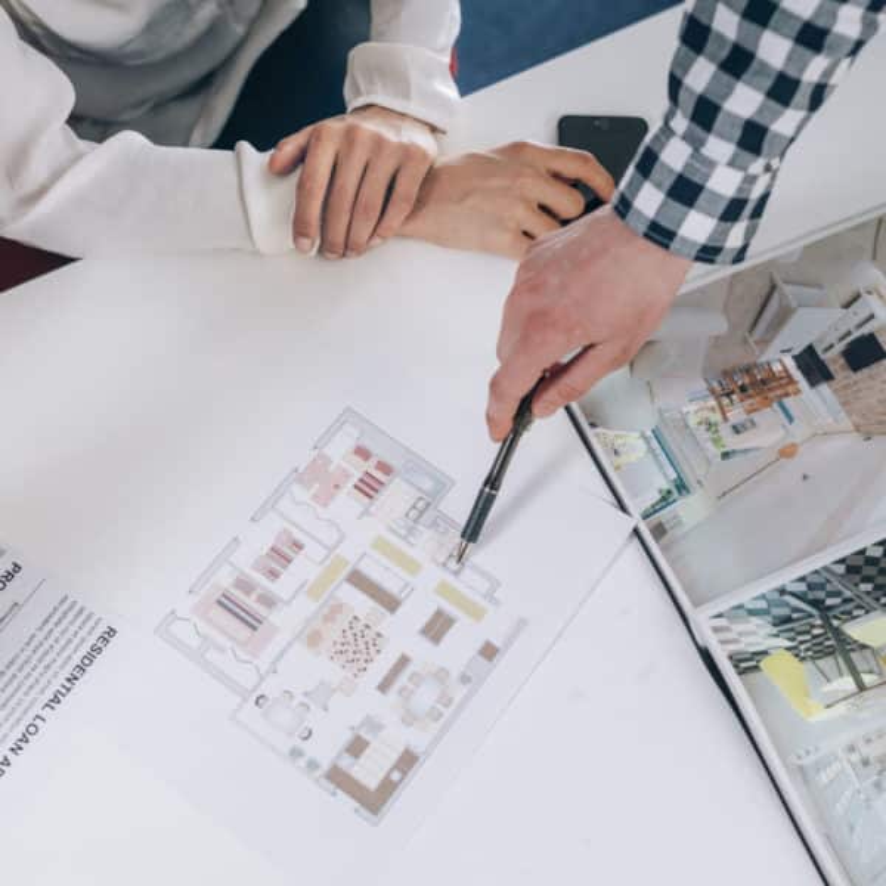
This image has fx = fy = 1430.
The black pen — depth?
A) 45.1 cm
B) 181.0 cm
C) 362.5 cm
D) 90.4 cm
D
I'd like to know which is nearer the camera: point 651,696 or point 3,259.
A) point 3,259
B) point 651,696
B
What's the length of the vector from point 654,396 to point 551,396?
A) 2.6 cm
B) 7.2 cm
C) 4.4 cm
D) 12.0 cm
D
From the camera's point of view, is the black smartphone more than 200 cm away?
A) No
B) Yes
A
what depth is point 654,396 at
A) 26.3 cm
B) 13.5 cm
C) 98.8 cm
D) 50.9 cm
C
